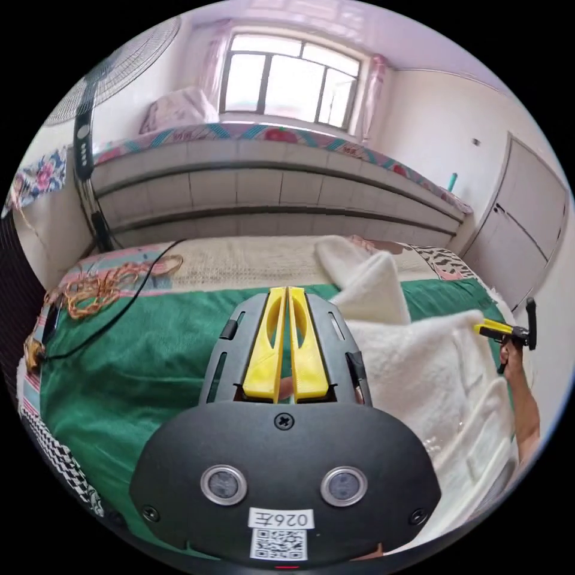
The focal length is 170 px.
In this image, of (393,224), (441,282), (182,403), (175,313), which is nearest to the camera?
(182,403)

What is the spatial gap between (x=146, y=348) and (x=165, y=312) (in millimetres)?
81

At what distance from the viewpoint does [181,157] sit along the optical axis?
593 mm

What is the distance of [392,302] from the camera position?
0.305 metres

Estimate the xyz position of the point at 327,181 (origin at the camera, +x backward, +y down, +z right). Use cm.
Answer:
(-92.7, -70.9, 24.8)

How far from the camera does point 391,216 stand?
125.9 centimetres

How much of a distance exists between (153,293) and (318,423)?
0.413 metres

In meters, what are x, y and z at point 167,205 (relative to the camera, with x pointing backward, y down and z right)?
(-0.751, -0.511, -0.710)

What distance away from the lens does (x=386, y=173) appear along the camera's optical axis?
3.084 feet

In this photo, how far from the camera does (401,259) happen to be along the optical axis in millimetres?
585

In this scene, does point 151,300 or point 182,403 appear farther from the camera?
point 151,300

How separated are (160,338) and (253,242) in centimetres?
38.8

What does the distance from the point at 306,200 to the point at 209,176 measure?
2.003 feet

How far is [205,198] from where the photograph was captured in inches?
31.88

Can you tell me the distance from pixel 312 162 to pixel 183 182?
74.4cm

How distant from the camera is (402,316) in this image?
0.997 feet

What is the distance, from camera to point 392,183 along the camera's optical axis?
3.314 feet

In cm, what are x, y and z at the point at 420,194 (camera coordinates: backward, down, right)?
(-112.3, -91.5, 121.8)

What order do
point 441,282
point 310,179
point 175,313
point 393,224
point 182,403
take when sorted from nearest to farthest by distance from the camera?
1. point 182,403
2. point 175,313
3. point 441,282
4. point 310,179
5. point 393,224

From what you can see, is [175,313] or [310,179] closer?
[175,313]

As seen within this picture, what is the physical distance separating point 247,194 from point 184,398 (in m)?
1.002

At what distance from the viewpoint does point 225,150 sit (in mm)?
648

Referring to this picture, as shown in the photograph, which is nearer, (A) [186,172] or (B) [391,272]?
(B) [391,272]
